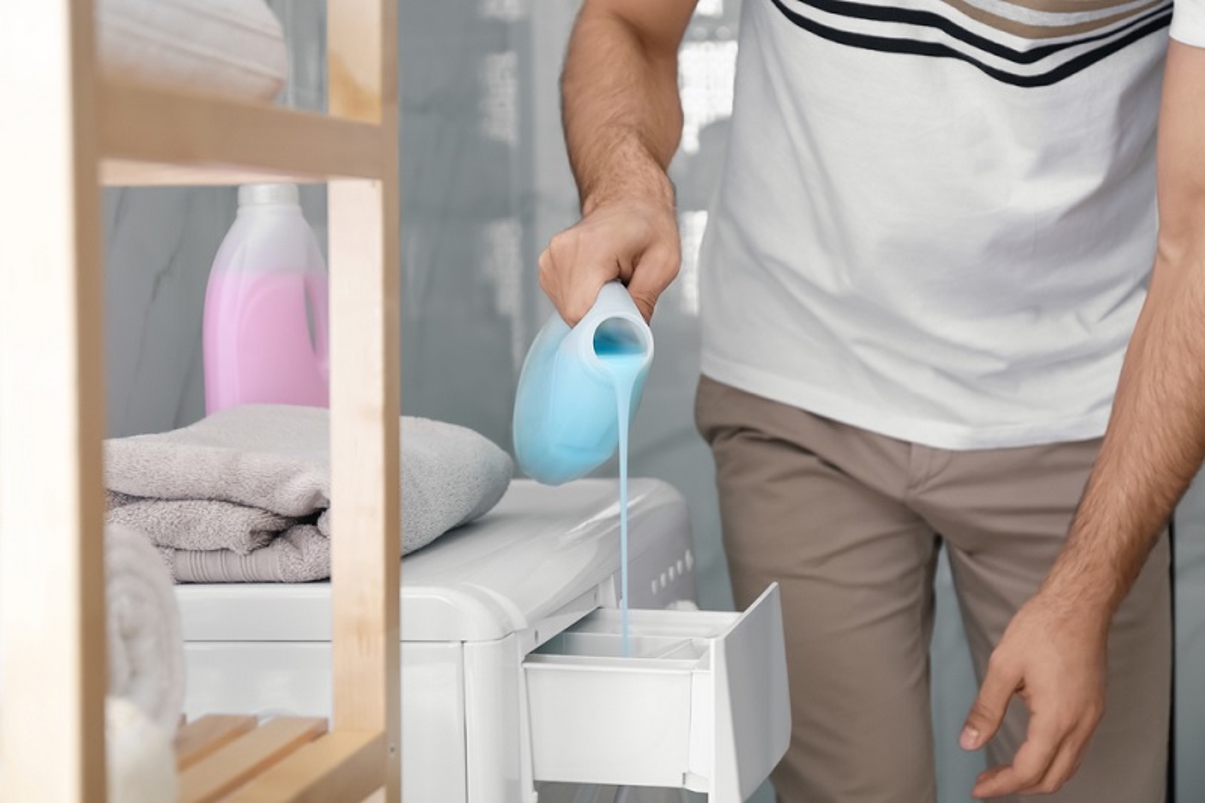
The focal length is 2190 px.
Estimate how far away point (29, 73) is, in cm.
111.7
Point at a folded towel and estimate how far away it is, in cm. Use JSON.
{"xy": [283, 490], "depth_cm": 172.3}
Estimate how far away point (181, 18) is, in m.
1.245
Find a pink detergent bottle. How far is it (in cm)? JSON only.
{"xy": [267, 308], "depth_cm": 212.0}
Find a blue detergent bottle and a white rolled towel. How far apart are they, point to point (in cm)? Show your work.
Blue detergent bottle: at (580, 389), depth ≈ 178.8 cm
White rolled towel: at (143, 628), depth ≈ 127.9 cm
Gap across the image ≈ 28.7 cm
Depth gap = 178.8 − 127.9 = 50.9 cm
Distance = √(gap across the image² + depth gap²) = √(28.7² + 50.9²) = 58.4 cm
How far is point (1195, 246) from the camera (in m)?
1.951
